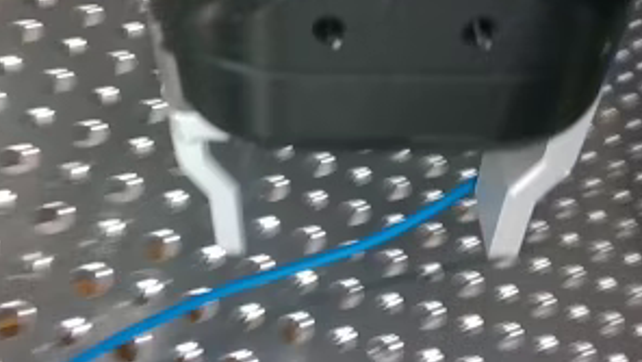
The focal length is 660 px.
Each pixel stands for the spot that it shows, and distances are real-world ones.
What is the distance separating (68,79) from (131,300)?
6.9 cm

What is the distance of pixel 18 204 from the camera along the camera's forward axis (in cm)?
17.4

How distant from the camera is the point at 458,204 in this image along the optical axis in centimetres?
22.8

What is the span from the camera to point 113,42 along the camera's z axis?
0.208 metres

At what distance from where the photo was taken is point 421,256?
8.35 inches

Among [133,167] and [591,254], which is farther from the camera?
[591,254]

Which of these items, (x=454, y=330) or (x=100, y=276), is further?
(x=454, y=330)

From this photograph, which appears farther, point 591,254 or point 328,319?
point 591,254

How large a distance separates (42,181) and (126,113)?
3.2cm

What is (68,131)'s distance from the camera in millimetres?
189

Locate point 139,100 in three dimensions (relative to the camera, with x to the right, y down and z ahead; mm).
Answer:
(-55, -24, 201)

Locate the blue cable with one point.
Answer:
[296, 272]

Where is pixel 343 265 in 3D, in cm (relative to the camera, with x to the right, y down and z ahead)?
(0.7, 2.6, 20.1)

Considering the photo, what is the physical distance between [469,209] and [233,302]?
0.092 metres

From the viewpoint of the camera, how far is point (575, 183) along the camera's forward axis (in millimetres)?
254

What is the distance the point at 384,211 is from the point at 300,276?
39mm

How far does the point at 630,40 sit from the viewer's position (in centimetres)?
31.0

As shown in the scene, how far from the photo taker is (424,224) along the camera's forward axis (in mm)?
218
